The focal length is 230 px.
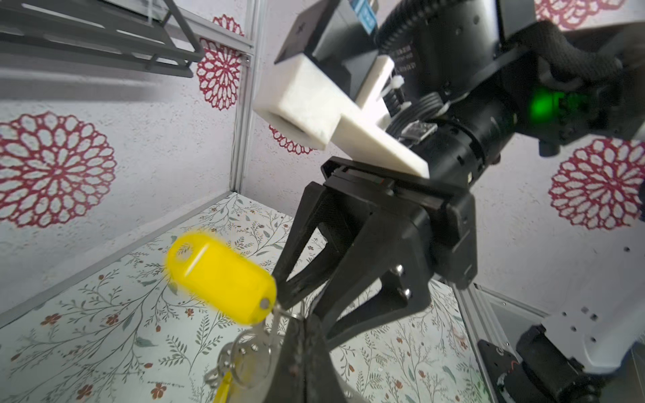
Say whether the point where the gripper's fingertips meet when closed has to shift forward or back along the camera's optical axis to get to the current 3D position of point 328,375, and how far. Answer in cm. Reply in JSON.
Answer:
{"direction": "back", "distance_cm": 3.1}

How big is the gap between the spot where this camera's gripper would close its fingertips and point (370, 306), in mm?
55

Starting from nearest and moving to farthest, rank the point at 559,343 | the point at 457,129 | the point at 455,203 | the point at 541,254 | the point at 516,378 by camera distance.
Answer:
the point at 455,203, the point at 457,129, the point at 559,343, the point at 516,378, the point at 541,254

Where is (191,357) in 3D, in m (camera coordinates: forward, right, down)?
(0.332, -0.163, 0.217)

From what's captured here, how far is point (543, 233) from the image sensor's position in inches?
22.58

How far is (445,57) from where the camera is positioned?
132 mm

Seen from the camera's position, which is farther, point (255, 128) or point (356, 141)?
point (255, 128)

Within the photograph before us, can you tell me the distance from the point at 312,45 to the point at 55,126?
448mm

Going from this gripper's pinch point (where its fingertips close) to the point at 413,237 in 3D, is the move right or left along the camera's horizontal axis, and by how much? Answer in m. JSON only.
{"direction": "right", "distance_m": 0.051}

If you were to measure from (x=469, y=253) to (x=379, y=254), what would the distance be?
49 mm

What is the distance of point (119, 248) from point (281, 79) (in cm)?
56.4

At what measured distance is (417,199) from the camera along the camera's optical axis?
114 millimetres

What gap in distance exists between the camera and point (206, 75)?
557 mm

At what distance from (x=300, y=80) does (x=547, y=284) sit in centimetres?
88.3

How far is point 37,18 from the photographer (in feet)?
0.666

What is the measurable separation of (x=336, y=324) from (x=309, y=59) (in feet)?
0.398

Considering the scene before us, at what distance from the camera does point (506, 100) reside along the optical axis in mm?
156

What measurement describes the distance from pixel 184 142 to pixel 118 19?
274mm

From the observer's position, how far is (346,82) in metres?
0.088

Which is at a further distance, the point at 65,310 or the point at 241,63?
the point at 241,63

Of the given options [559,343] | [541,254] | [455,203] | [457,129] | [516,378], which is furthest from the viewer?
[541,254]

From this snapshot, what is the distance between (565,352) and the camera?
0.310 m

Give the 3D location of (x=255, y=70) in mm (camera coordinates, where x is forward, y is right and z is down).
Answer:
(666, -140, -357)

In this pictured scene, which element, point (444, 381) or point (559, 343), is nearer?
point (559, 343)

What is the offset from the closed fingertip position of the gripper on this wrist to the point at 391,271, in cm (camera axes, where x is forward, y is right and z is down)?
(2.7, 4.8, -1.5)

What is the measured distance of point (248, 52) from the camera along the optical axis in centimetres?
62.7

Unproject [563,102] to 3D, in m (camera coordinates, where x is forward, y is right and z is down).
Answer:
(0.133, 0.153, -0.053)
